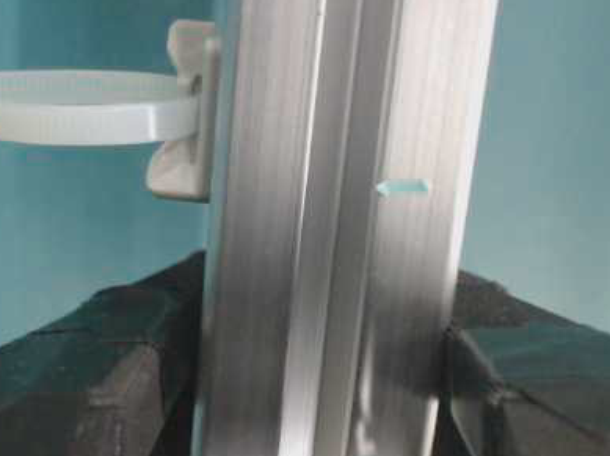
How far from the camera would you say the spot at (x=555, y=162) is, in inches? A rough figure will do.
10 inches.
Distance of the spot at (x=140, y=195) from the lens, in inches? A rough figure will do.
10 inches.
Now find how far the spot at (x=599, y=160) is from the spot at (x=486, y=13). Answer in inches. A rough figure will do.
6 inches.
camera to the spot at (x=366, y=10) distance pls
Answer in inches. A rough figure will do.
4 inches.
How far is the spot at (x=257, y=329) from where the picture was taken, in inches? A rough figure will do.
4 inches.
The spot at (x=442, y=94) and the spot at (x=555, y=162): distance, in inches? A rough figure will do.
6 inches.
